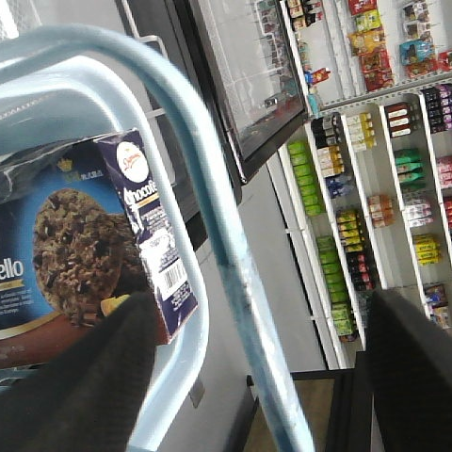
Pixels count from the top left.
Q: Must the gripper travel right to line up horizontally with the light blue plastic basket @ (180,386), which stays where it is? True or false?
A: false
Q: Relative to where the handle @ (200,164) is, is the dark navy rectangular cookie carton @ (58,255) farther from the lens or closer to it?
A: farther
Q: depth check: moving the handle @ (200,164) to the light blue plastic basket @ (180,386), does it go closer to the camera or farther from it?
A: farther
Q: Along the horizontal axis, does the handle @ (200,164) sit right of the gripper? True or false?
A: false
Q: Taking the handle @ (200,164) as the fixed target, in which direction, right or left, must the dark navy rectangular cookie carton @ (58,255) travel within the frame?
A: right
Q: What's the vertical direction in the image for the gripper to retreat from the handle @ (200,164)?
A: down
